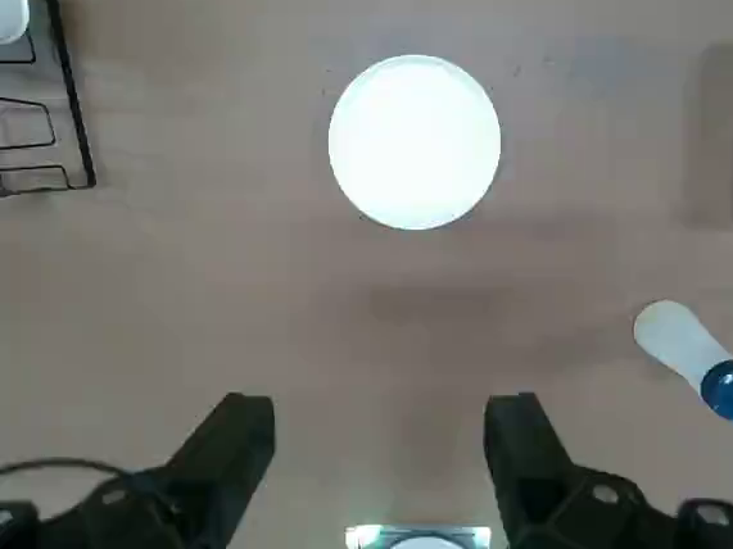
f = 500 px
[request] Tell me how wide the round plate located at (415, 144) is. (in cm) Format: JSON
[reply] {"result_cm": 18.3}
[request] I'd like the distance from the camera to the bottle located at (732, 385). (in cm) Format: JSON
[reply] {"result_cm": 43.3}
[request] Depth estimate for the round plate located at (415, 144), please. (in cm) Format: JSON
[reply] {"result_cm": 54.7}
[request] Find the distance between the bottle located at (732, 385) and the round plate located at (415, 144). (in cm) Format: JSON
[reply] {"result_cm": 38.2}
